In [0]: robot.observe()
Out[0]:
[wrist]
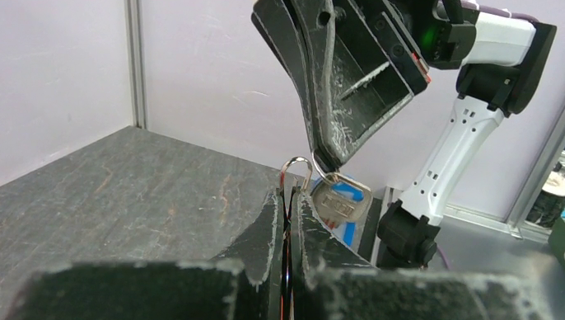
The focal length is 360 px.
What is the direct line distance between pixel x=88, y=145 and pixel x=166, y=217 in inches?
14.2

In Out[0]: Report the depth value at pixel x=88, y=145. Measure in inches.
35.5

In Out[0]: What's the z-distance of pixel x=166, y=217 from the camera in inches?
27.4

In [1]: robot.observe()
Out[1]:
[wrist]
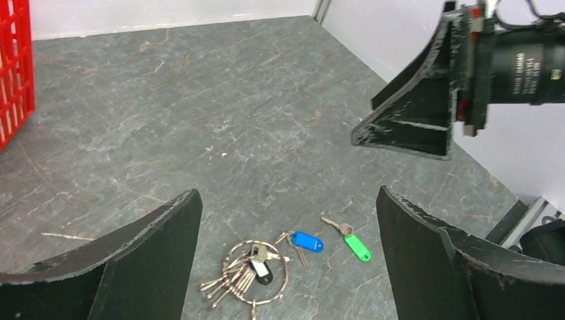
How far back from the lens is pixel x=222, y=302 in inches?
16.5

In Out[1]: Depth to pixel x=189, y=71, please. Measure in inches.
26.6

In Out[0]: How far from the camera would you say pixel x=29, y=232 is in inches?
24.5

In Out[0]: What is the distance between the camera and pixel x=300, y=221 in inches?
4.2

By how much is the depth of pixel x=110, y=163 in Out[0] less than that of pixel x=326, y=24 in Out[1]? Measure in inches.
7.1

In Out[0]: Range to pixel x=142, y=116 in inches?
41.2

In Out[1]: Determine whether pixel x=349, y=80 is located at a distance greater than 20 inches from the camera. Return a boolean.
true

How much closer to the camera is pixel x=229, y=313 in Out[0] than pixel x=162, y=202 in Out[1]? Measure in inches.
17.4

